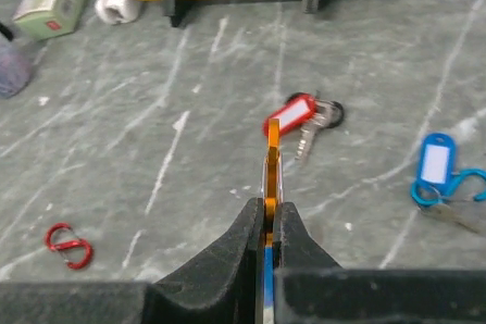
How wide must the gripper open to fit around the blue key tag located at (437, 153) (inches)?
1 inch
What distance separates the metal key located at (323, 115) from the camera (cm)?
33 centimetres
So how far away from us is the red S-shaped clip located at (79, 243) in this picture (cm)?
34 centimetres
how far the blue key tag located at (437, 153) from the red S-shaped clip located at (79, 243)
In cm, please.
28 centimetres
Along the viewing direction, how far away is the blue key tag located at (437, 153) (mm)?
289 millimetres
